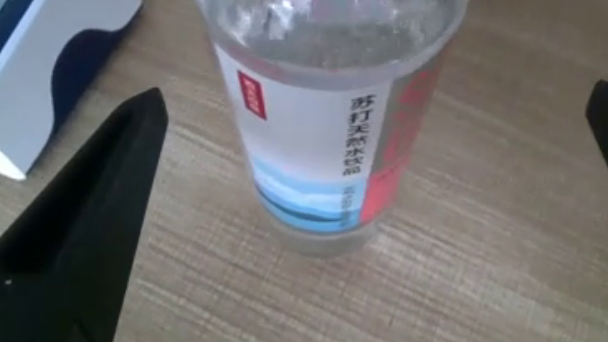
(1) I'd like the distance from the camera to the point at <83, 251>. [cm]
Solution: approx. 8.2 cm
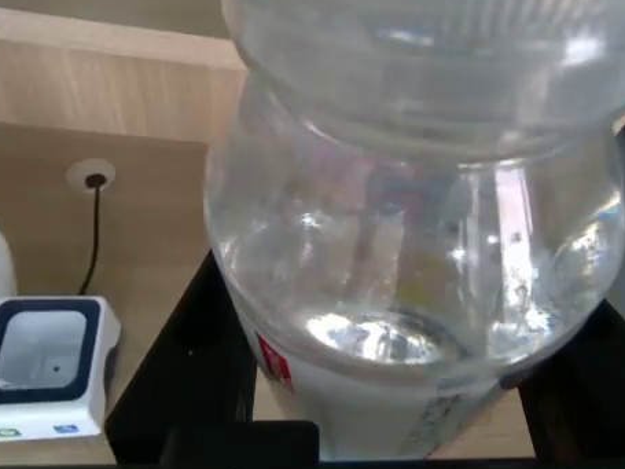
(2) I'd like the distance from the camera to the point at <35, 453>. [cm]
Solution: approx. 40.4 cm
